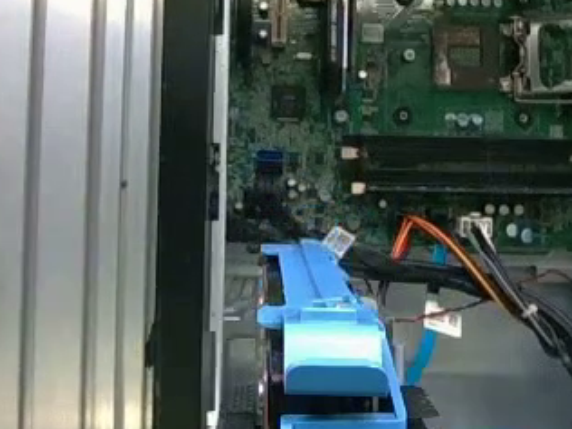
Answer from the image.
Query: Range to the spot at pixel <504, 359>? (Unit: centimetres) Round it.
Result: around 46 centimetres
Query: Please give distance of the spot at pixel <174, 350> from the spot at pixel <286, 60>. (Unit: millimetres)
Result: around 217 millimetres
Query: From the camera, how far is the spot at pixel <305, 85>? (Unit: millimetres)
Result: around 441 millimetres
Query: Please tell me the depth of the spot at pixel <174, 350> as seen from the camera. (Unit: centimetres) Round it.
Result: around 29 centimetres
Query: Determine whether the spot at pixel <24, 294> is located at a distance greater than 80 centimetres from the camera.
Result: no
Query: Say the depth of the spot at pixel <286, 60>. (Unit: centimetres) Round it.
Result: around 44 centimetres
